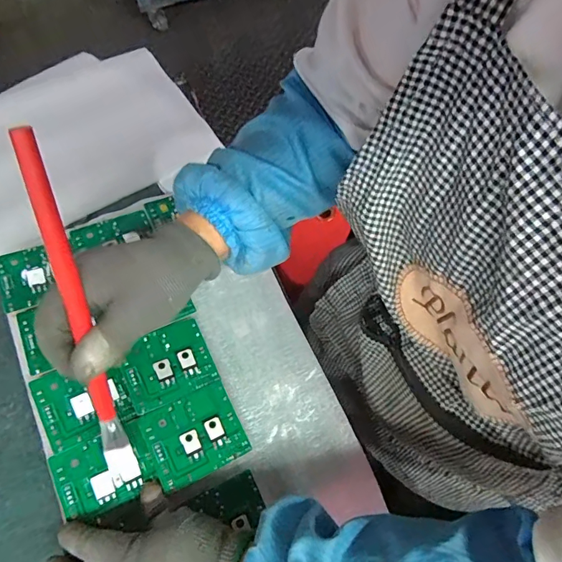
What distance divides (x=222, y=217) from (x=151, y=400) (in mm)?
191

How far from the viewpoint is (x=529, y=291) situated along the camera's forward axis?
0.614ft

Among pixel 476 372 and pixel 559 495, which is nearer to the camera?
pixel 476 372

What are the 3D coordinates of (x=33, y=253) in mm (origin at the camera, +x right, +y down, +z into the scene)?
(-267, -29, 462)

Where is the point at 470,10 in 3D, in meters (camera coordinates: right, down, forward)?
(0.081, -0.116, 0.190)

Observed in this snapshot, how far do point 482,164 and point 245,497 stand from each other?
1.059 feet

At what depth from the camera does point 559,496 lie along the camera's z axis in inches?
13.75

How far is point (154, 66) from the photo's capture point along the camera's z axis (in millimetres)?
639

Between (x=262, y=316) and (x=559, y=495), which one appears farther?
(x=262, y=316)

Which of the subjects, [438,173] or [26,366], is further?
[26,366]

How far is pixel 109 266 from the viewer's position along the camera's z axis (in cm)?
28.9

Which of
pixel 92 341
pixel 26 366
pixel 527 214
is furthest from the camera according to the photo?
pixel 26 366

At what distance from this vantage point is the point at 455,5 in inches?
7.47

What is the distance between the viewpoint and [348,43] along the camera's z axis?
0.293 metres

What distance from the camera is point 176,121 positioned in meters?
0.595

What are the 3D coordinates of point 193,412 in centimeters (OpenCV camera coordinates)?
(-8.2, 12.3, 39.9)

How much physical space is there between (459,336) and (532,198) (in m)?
0.098

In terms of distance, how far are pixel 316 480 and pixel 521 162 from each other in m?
0.317

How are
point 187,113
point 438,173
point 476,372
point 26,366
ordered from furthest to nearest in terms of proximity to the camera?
point 187,113, point 26,366, point 476,372, point 438,173

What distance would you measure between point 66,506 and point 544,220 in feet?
1.338

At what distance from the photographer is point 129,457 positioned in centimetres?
36.7

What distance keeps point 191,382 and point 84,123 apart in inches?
16.27

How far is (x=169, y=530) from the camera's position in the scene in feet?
1.019
